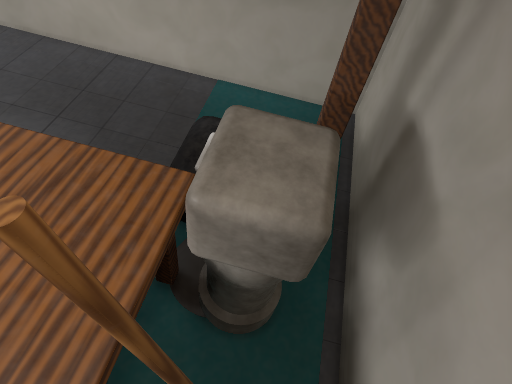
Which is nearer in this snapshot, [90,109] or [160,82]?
[90,109]

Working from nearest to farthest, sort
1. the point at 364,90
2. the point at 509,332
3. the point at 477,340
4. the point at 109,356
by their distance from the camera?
the point at 509,332 < the point at 477,340 < the point at 109,356 < the point at 364,90

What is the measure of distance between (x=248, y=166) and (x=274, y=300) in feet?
3.232

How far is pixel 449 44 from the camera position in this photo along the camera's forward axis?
4.693 feet

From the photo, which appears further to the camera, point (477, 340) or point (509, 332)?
point (477, 340)

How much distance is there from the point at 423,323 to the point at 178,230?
1.451 metres

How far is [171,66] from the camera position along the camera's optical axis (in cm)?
314.6

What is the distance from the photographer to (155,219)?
1218mm

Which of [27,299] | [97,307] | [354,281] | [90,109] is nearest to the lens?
[97,307]

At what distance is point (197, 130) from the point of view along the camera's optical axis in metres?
1.971

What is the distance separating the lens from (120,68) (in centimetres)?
305.0

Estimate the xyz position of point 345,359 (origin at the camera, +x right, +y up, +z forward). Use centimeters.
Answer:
(44.3, -82.9, 167.9)

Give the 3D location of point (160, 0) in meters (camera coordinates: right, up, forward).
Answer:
(-0.763, 1.529, 2.707)

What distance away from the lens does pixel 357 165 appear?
249.4 centimetres

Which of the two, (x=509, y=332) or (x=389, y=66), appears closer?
(x=509, y=332)

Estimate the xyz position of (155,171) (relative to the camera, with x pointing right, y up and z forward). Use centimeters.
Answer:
(-40.2, 8.2, 135.4)

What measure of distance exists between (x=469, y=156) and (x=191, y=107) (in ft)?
7.347

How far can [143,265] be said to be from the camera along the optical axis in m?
1.105

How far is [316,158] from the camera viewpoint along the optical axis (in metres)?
1.046

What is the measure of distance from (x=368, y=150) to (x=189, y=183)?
1421 millimetres

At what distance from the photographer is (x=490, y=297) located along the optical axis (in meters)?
0.810

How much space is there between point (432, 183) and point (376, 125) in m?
1.094

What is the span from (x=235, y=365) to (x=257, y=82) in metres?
2.319
